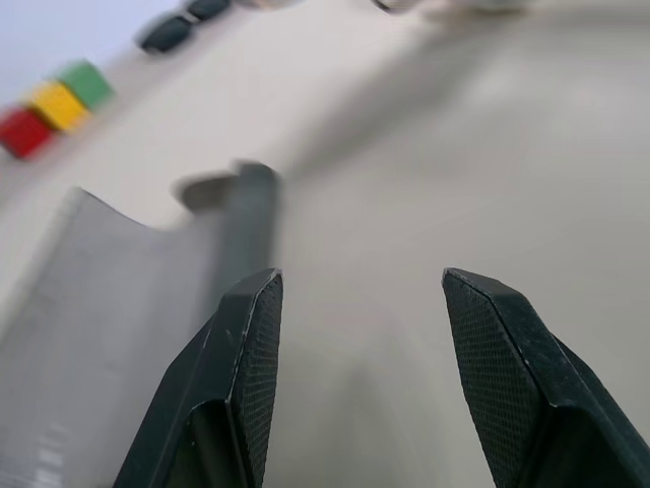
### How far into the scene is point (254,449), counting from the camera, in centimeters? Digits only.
6.7

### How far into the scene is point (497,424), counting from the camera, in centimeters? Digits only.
7.3

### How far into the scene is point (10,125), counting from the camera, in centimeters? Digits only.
42.4

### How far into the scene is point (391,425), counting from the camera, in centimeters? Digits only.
10.0

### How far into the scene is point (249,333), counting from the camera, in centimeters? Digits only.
7.0

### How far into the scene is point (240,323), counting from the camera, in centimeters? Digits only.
7.0

